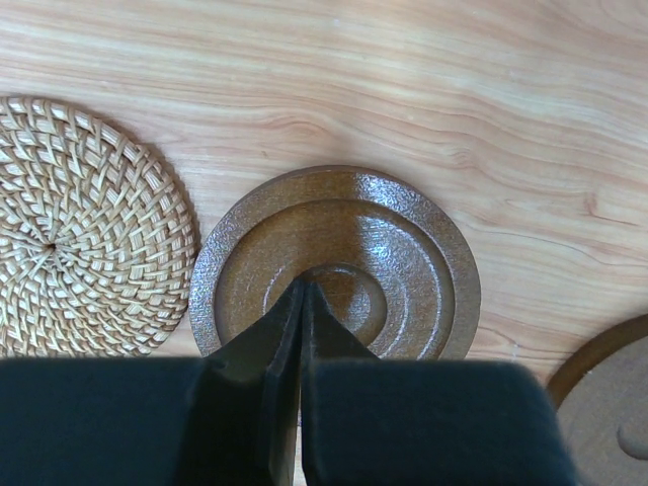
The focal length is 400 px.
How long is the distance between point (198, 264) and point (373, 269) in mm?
65

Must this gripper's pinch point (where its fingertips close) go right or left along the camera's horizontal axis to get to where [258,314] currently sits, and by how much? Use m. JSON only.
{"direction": "left", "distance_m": 0.018}

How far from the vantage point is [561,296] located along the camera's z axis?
6.33 inches

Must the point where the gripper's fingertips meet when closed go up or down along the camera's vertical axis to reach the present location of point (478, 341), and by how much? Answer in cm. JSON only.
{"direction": "down", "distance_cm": 2.4}

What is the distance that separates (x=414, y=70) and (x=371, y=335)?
9.9 cm

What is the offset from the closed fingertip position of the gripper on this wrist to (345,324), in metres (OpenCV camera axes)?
(0.016, 0.014, 0.007)

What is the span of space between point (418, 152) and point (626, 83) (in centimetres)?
7.4

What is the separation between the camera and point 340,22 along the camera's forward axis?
0.126 metres

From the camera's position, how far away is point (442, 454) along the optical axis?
29 millimetres

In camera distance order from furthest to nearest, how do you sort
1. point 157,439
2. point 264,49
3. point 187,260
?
point 187,260 → point 264,49 → point 157,439

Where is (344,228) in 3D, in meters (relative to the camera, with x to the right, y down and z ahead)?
(0.009, -0.004, 0.144)

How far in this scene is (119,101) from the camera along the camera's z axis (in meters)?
0.133

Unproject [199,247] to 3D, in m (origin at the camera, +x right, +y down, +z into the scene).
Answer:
(-0.047, 0.003, 0.152)

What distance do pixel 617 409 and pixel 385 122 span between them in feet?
0.527

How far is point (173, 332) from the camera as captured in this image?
0.160 metres

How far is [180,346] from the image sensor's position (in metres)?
0.163

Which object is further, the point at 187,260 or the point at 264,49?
the point at 187,260

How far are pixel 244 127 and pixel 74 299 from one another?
0.310 feet

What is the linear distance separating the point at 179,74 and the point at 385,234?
3.52 inches

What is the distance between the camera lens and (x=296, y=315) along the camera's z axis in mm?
108

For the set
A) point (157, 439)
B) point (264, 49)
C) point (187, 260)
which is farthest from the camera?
point (187, 260)

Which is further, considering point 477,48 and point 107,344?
point 107,344

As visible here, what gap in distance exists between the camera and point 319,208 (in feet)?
0.464

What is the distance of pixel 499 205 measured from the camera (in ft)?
0.483

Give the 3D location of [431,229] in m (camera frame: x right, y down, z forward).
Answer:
(0.040, -0.004, 0.142)

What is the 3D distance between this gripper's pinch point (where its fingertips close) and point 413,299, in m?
0.042

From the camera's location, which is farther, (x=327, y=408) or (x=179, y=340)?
(x=179, y=340)
